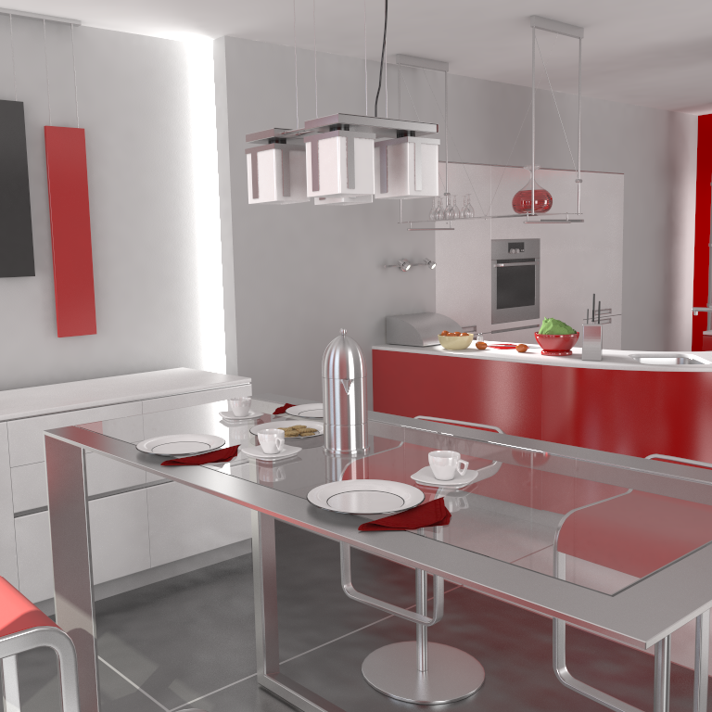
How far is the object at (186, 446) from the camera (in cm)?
198.9
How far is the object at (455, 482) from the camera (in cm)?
163.8
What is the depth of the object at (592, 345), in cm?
417.0
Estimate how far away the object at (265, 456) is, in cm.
190.2
